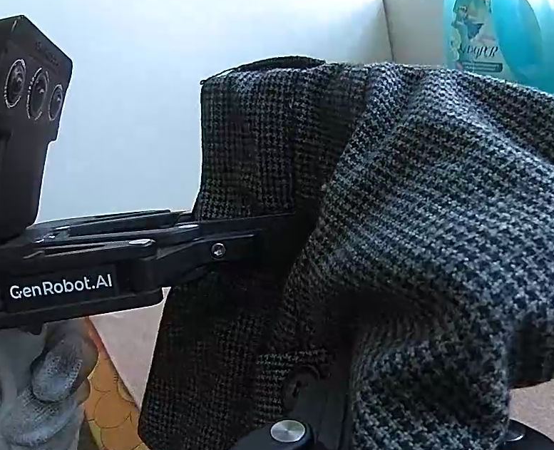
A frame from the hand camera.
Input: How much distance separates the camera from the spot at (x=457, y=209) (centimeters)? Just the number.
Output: 8.0
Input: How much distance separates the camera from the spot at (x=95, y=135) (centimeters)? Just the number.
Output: 47.3
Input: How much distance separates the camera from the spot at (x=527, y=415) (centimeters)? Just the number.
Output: 21.7
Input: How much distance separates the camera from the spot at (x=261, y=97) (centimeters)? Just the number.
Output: 14.9
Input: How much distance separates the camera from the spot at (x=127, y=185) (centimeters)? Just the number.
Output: 51.4
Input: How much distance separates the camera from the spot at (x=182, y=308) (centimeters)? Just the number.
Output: 17.3
